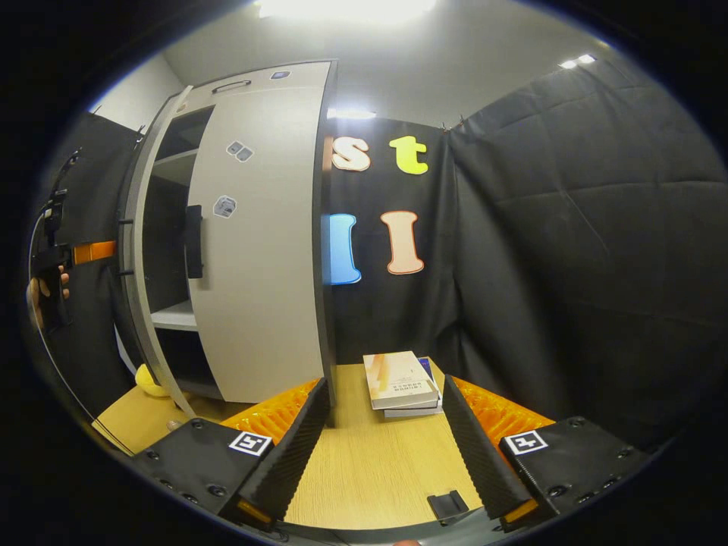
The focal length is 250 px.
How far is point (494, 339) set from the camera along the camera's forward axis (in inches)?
33.64

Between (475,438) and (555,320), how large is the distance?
79.1cm

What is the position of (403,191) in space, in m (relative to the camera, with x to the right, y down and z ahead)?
(0.174, -0.420, 1.028)

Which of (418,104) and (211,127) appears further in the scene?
(418,104)

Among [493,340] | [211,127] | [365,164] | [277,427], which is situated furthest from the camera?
[365,164]

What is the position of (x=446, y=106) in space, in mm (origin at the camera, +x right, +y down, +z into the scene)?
(451, -1122, 1043)

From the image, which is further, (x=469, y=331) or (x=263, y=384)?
(x=469, y=331)

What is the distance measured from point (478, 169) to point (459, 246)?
426mm

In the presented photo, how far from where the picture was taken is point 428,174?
3.518 ft

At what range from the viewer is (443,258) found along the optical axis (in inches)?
42.49

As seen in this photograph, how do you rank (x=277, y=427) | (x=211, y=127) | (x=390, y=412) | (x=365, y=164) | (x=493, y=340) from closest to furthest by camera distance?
(x=277, y=427) → (x=211, y=127) → (x=390, y=412) → (x=493, y=340) → (x=365, y=164)

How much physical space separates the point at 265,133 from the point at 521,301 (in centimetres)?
95.7

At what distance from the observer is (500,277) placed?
2.751ft

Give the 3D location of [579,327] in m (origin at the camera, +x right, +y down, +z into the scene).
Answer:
(0.661, 0.188, 0.508)

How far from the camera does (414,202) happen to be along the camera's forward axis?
1040 mm

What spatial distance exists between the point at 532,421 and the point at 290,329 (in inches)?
17.08

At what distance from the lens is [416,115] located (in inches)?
43.28

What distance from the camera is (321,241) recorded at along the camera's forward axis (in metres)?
0.450

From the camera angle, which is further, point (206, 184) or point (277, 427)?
point (206, 184)

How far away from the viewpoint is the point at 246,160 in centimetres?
37.4

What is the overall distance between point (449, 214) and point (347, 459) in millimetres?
1157

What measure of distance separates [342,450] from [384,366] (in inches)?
13.28

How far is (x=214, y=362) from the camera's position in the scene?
0.418m
